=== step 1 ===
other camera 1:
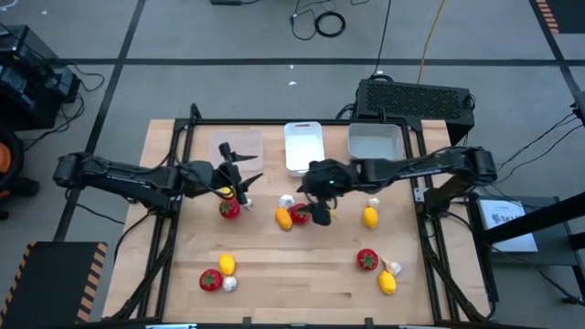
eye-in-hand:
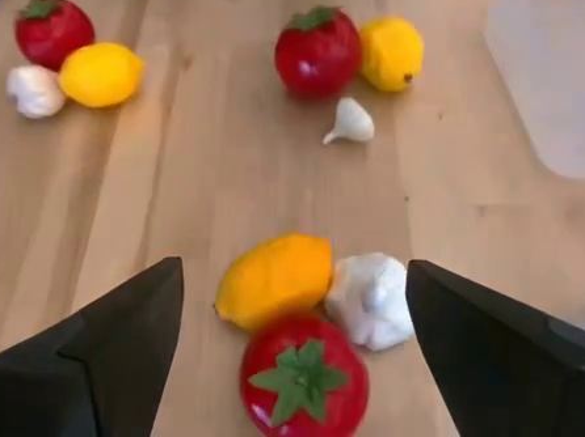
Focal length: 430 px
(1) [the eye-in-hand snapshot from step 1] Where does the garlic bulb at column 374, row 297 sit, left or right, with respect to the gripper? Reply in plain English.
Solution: Measured against the claw, the garlic bulb at column 374, row 297 lies right.
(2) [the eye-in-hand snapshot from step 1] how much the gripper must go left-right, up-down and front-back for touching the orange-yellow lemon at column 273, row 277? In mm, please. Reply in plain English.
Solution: In the tool frame, the orange-yellow lemon at column 273, row 277 is offset from the fingertips by 3 millimetres left, 68 millimetres down and 115 millimetres forward.
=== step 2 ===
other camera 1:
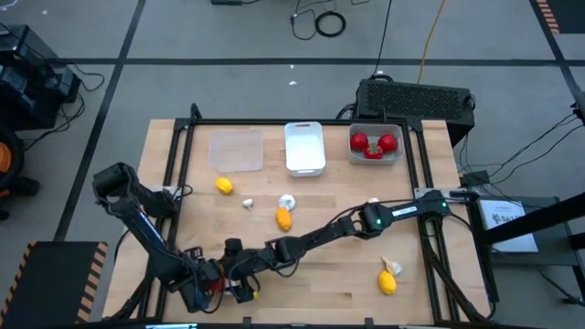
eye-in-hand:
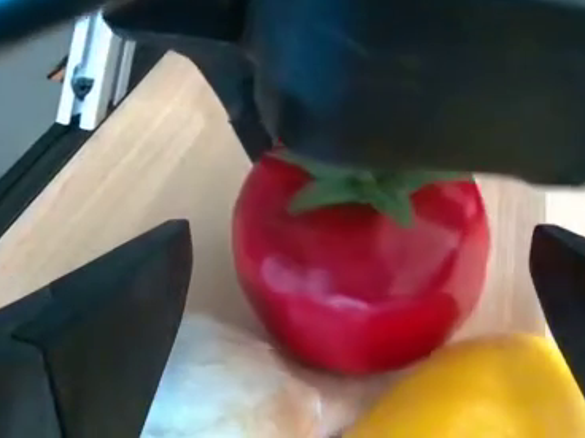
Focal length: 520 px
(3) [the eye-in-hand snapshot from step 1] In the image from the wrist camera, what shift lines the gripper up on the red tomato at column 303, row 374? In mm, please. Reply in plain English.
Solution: Aiming the tool tip at the red tomato at column 303, row 374 without moving forward requires 10 millimetres right and 90 millimetres down.
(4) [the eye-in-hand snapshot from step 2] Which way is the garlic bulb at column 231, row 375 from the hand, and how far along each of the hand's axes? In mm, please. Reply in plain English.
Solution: The arm brings its fingertips to the garlic bulb at column 231, row 375 by translating the gripper 36 millimetres left, 53 millimetres down and 18 millimetres forward.
